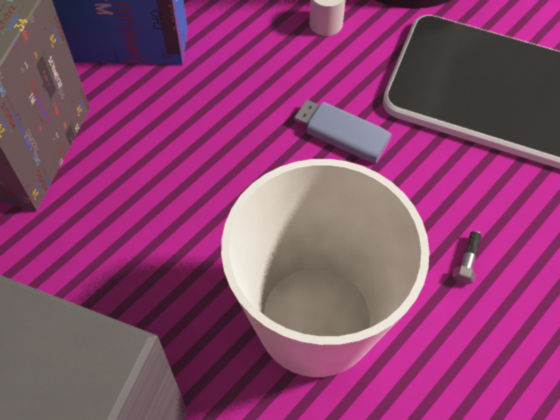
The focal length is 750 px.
Q: closer one? the cap @ (326,16) / the bolt @ (468,260)
A: the bolt
Q: Is the plug @ (344,130) nearer to the camera than the surface at (1,24), or the other way round?
A: the surface at (1,24)
Q: Identify the one closer to the camera: the surface at (120,12) or the surface at (345,366).
A: the surface at (345,366)
Q: What depth does the camera see the cup @ (324,262) at (centimeters)?
A: 36.1 cm
Q: Depth of the surface at (415,183) minus depth of the surface at (242,214) (centimeters)?
A: 9.3 cm
